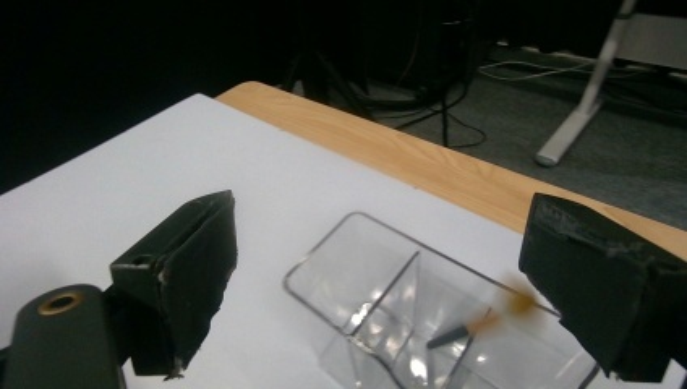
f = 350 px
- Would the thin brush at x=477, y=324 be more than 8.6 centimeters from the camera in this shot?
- Yes.
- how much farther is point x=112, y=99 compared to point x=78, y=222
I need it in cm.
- 66.8 centimeters.
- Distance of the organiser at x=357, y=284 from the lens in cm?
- 20.2 centimeters.
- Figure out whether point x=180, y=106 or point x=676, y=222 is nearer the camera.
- Point x=180, y=106.
